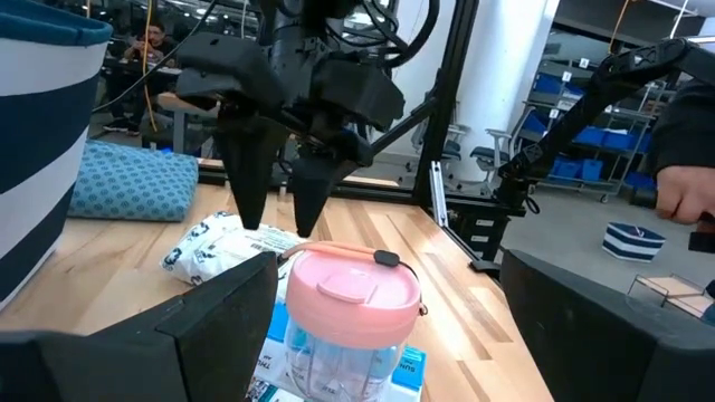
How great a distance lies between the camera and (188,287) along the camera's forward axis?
0.399 meters

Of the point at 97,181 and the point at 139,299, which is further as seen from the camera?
the point at 97,181

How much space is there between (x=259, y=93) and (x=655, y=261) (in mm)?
4319

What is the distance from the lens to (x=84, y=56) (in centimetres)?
24.1

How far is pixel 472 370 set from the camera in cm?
35.6

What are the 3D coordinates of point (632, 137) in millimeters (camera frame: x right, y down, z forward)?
(3599, -889, 4719)

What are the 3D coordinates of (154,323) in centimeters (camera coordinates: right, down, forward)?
(-3.6, 2.1, 6.3)

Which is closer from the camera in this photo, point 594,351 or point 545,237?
point 594,351

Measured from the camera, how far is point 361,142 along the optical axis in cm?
33.5

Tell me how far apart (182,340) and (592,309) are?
0.248ft

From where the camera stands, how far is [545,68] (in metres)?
4.777

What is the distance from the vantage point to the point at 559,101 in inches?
181.20

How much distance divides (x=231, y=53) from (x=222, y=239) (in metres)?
0.265

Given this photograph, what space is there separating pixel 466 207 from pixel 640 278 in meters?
2.485

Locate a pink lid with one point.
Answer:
[352,293]

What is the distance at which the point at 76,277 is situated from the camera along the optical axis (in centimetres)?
37.9

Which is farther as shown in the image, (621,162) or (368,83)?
(621,162)

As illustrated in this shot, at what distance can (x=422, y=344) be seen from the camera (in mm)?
379
